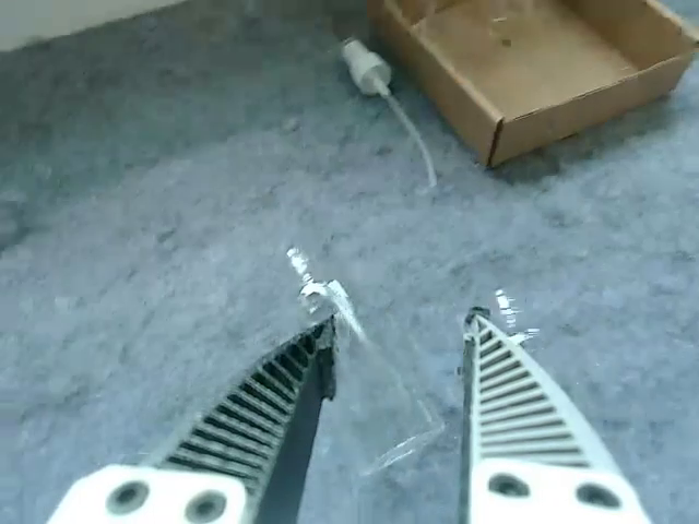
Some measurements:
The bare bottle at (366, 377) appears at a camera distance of 24.6 cm.
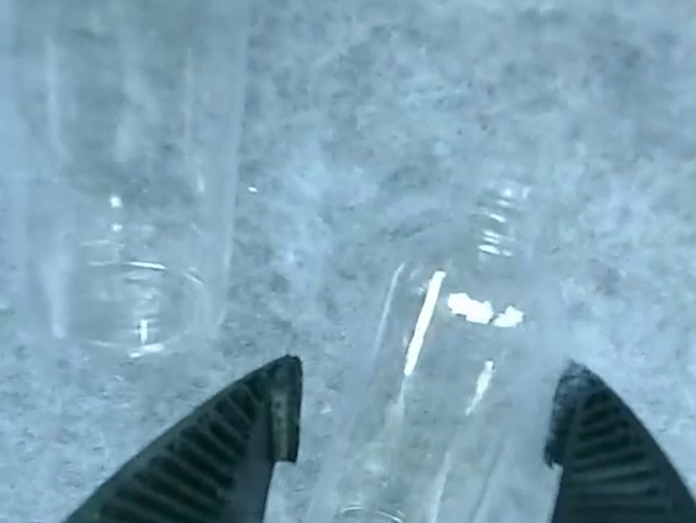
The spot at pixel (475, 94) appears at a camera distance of 13.9 cm.
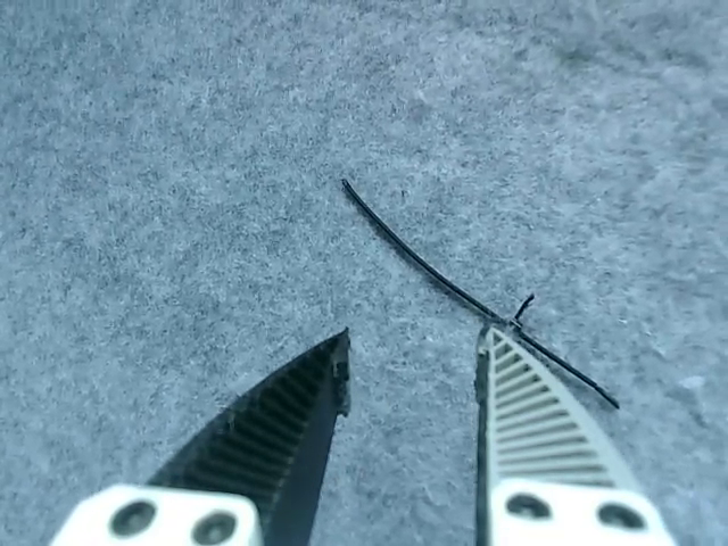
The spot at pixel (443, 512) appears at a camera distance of 15.3 cm.
